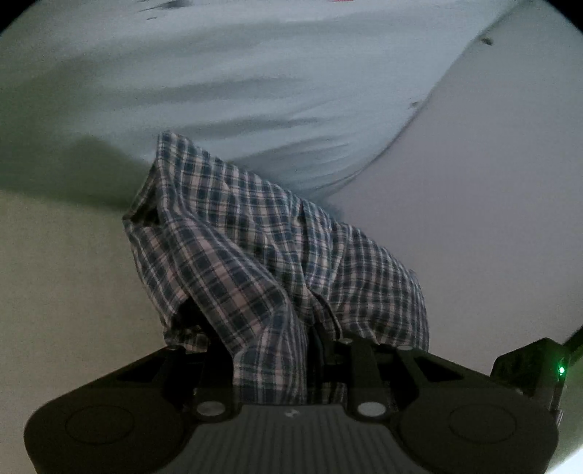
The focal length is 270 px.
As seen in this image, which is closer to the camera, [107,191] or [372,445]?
[372,445]

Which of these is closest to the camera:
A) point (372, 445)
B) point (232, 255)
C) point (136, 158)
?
point (372, 445)

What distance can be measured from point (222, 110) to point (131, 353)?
11.96 inches

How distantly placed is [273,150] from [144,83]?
0.218 metres

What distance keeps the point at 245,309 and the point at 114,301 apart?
0.886ft

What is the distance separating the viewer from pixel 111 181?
307mm

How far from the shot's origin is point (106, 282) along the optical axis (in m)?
0.276

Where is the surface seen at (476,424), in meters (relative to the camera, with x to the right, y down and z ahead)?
(0.042, 0.038, 0.044)

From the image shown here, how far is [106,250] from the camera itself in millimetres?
298

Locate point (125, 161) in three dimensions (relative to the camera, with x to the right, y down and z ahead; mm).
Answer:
(-220, -129, 287)

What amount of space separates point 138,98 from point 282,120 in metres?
0.197

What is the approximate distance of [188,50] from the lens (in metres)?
0.201

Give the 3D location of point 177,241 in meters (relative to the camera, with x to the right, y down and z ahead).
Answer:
(-0.045, -0.007, 0.099)

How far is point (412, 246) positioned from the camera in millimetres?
479

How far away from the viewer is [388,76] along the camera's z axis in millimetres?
356

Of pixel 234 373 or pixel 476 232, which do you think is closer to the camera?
pixel 234 373

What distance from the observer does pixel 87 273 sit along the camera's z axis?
0.257 m

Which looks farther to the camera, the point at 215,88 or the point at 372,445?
the point at 215,88

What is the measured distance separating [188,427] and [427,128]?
0.589 metres

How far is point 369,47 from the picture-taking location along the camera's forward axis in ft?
0.960

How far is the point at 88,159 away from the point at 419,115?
58.8 cm

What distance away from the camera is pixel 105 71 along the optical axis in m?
0.170

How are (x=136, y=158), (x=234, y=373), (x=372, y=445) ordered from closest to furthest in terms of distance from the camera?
(x=372, y=445) → (x=234, y=373) → (x=136, y=158)
